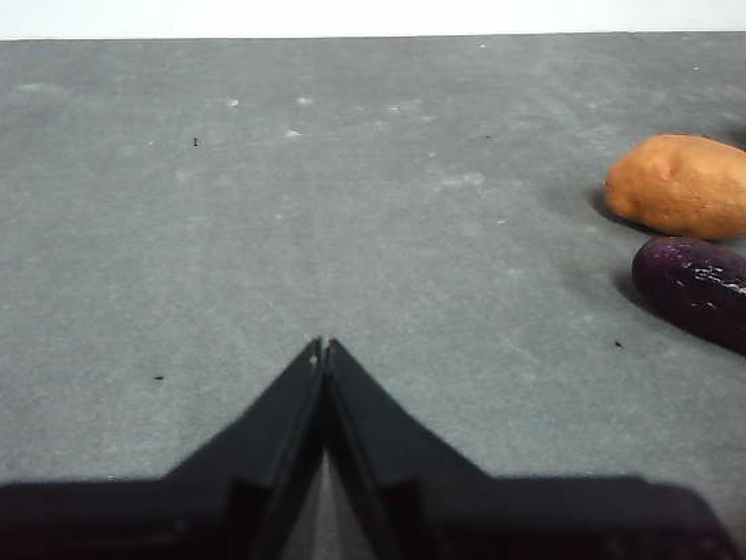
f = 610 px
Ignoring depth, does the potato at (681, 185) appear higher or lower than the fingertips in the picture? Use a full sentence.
In the picture, the potato at (681, 185) appears higher than the fingertips.
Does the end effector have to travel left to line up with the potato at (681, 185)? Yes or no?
no
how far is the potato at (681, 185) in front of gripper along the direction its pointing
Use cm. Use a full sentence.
The forward offset of the potato at (681, 185) from the gripper's fingertips along the tool axis is 22.5 centimetres.
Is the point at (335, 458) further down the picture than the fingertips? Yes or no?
Yes.
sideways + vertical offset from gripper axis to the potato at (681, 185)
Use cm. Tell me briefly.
Shift 20.5 centimetres to the right and 2.5 centimetres down.
